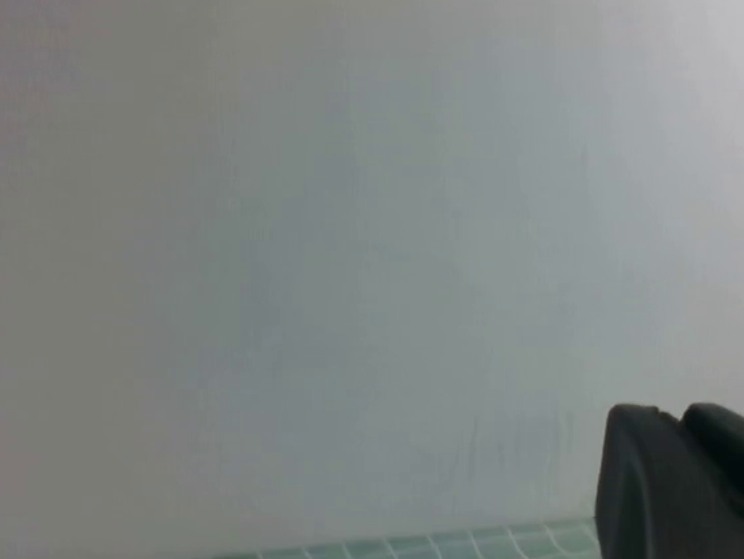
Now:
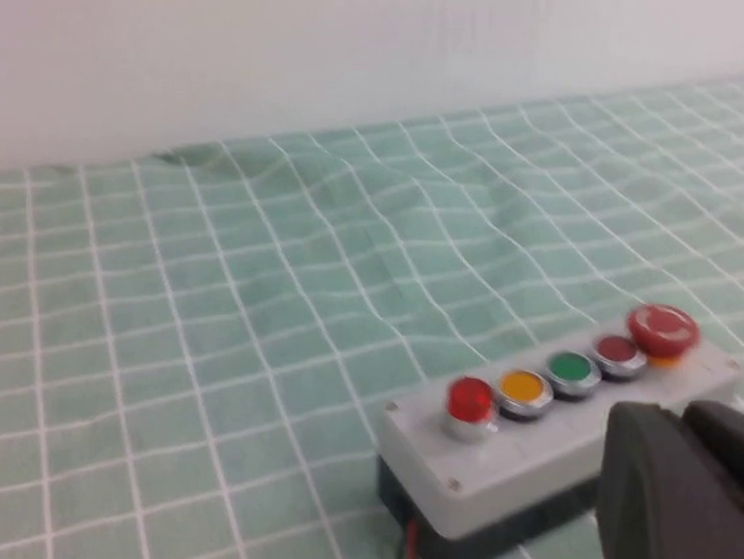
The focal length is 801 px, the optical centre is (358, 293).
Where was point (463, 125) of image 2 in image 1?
[490, 542]
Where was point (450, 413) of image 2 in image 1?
out of view
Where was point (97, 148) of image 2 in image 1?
[142, 556]
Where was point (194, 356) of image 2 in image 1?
out of view
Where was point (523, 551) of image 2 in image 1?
out of view
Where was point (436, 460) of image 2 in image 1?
out of view
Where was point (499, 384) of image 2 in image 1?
out of view
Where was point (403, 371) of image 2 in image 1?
out of view
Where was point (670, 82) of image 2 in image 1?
hidden
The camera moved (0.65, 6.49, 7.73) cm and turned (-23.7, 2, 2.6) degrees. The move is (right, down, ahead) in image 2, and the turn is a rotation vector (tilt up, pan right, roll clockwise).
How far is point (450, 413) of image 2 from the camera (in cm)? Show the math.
Same point in image 1: out of view, so can't triangulate
Estimated depth ≈ 40.2 cm
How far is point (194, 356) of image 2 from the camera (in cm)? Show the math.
Same point in image 1: out of view, so can't triangulate
Estimated depth ≈ 55.7 cm
